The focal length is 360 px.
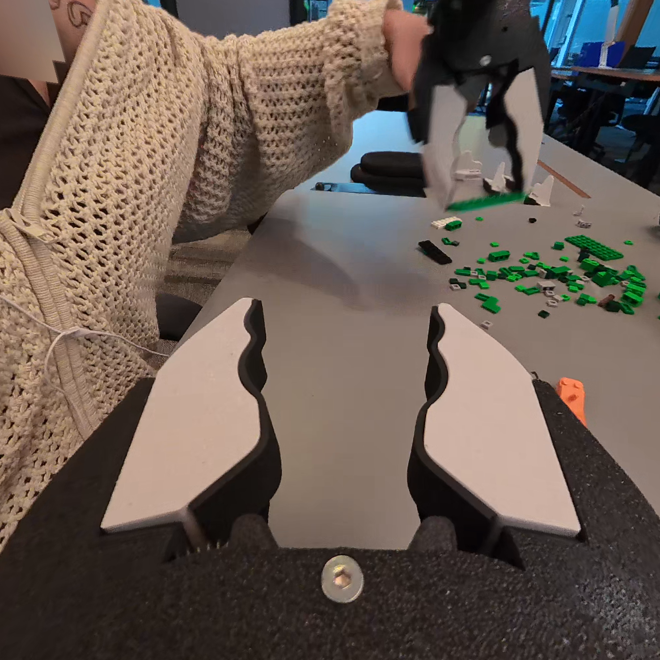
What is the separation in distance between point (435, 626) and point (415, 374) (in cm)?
24.1

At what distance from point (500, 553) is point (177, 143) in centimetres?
35.2

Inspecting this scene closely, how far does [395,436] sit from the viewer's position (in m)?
0.235

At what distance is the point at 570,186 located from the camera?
0.773 metres

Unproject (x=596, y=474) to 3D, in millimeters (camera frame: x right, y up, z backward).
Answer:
(50, -27, -65)

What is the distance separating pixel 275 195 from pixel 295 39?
0.166m

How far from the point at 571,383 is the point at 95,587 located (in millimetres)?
293

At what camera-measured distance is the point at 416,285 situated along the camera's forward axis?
0.381 meters

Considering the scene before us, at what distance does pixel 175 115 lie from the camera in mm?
309

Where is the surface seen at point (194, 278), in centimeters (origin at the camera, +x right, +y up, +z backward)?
(-59.2, 22.5, -161.9)

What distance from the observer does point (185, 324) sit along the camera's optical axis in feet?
1.623

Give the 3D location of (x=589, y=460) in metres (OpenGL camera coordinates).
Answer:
(0.051, -0.026, -0.068)

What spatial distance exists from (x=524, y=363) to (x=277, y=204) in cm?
42.9

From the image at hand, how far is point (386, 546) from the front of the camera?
183mm

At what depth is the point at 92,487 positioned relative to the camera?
6.7 cm

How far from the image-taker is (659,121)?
101.54 inches

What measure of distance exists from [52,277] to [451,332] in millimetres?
230

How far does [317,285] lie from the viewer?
0.378m
